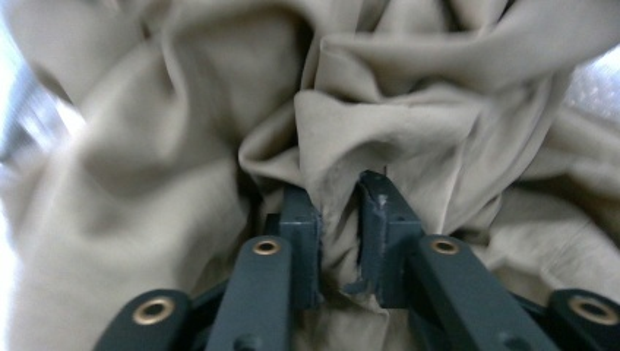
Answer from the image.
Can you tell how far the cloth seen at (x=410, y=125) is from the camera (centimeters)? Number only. 8
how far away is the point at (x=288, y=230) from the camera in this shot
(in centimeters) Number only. 7
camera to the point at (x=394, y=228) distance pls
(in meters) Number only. 0.07
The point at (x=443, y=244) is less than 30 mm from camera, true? No
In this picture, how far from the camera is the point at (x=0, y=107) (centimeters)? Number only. 17
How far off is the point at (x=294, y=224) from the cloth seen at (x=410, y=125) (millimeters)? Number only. 39
